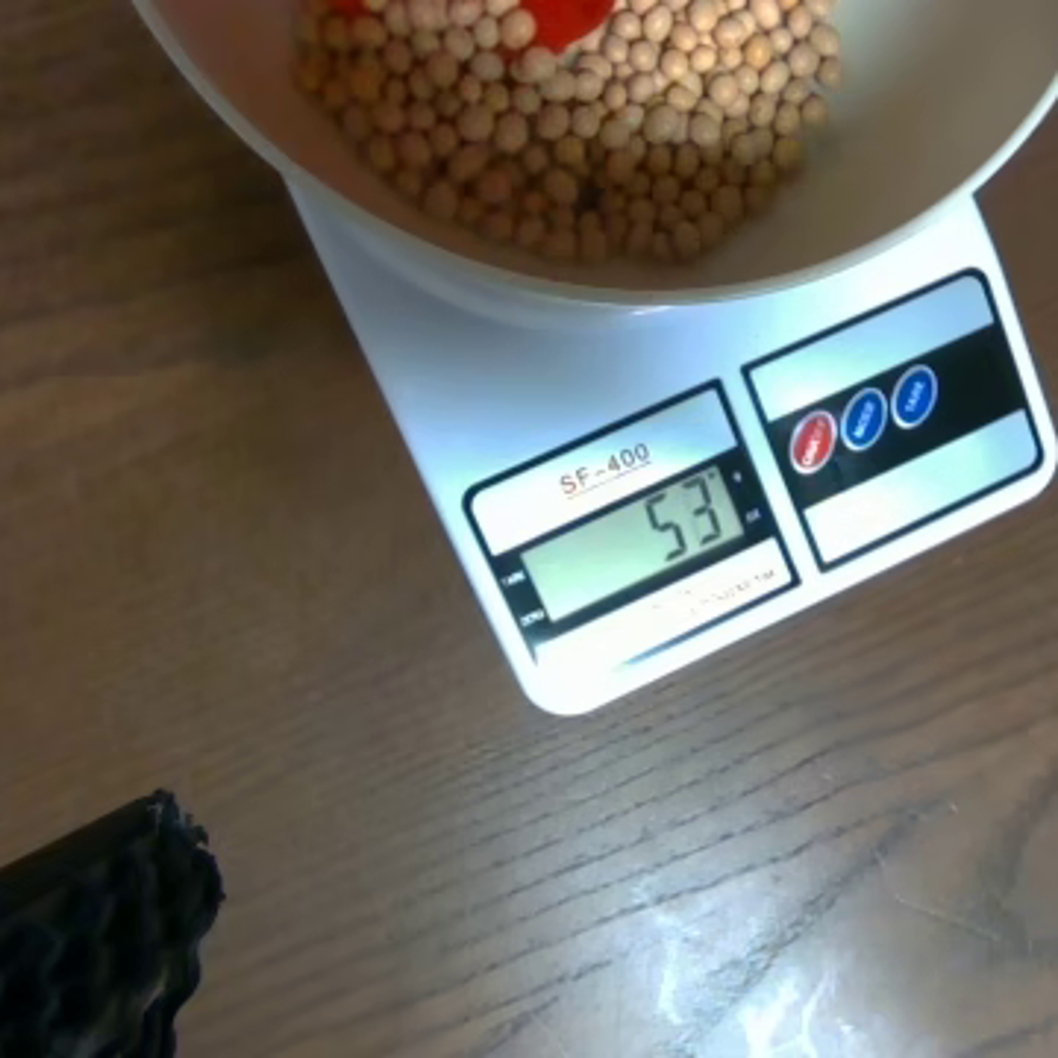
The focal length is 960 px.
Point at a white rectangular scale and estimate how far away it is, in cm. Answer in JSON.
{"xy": [695, 459], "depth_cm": 23.2}
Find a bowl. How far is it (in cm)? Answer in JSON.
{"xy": [956, 63], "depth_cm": 18.3}
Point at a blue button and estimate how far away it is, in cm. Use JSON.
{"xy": [918, 392], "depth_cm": 24.0}
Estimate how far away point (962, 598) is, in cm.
26.3
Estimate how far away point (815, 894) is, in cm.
25.8
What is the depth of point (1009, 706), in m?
0.27
